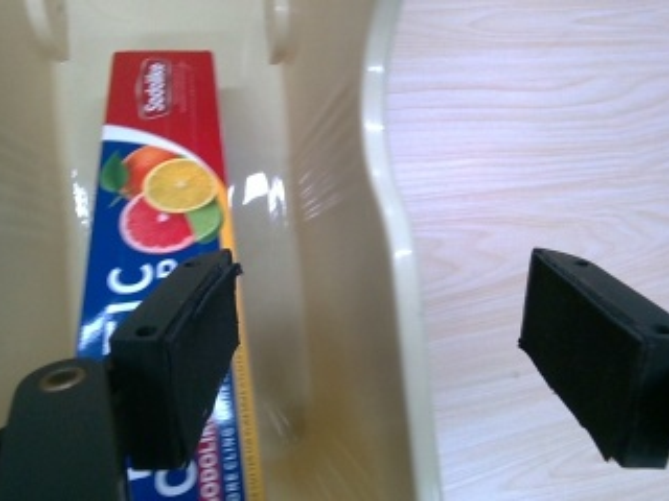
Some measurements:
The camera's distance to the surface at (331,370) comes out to 244 mm.
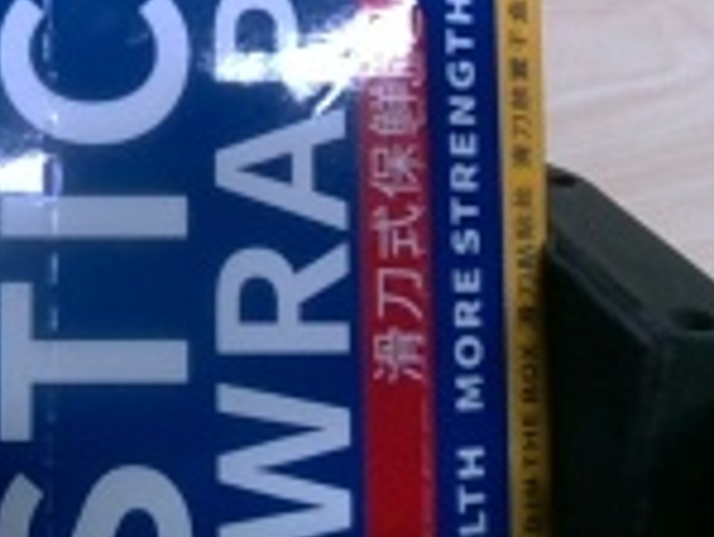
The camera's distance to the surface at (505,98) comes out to 88 mm.
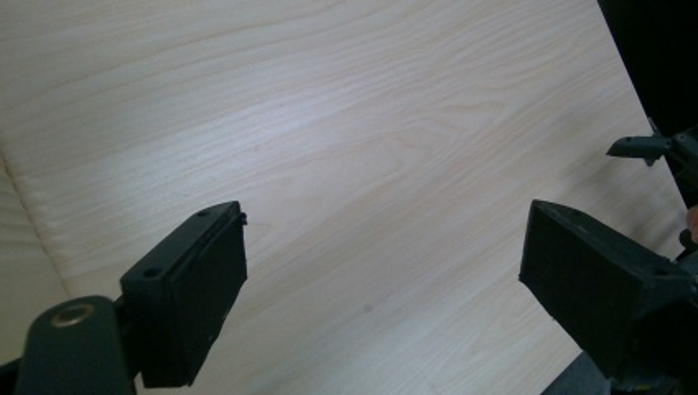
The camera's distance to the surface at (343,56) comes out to 274 mm.
